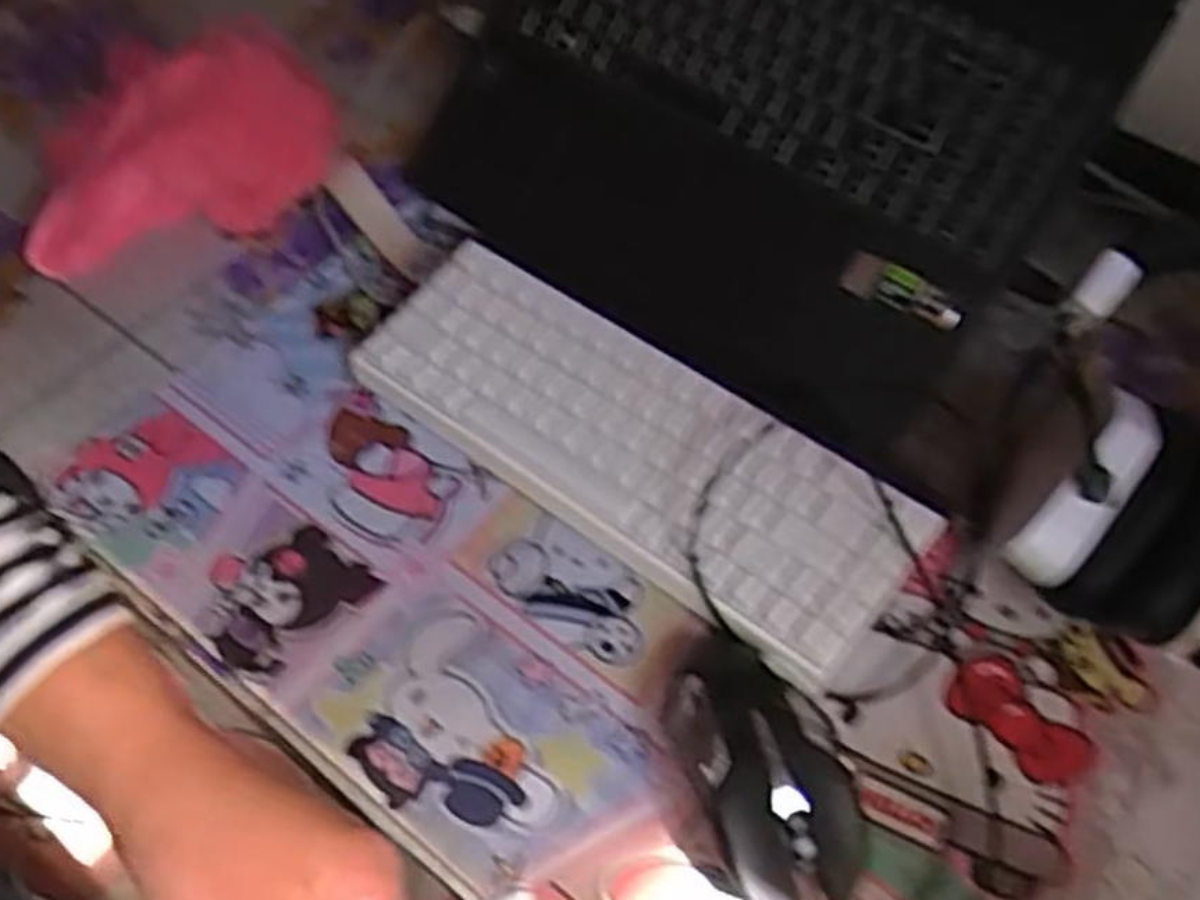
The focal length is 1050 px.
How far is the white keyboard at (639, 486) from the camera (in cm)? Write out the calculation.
Endpoints: (402, 306), (898, 647)
Real span ≈ 31.3 cm
Apparent span = √((898 − 402)² + (647 − 306)²) = 602 px
Depth = focal length × real span / apparent span = 1050 × 31.3 / 602 = 54.6 cm
